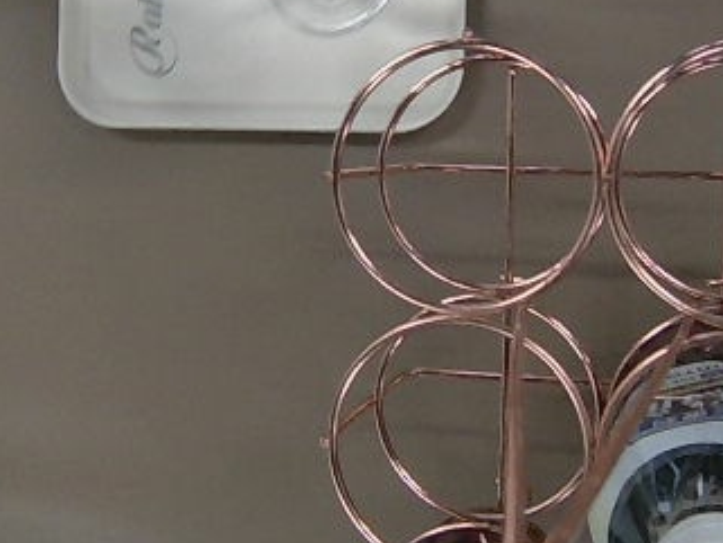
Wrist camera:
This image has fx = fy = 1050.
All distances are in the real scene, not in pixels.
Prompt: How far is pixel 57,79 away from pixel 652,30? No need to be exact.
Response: They're about 31 cm apart.

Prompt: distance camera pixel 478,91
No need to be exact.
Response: Roughly 52 cm from the viewpoint.

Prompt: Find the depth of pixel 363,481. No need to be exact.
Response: The camera is 54 cm from pixel 363,481.

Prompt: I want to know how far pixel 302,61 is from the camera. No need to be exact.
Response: It's 54 cm away.

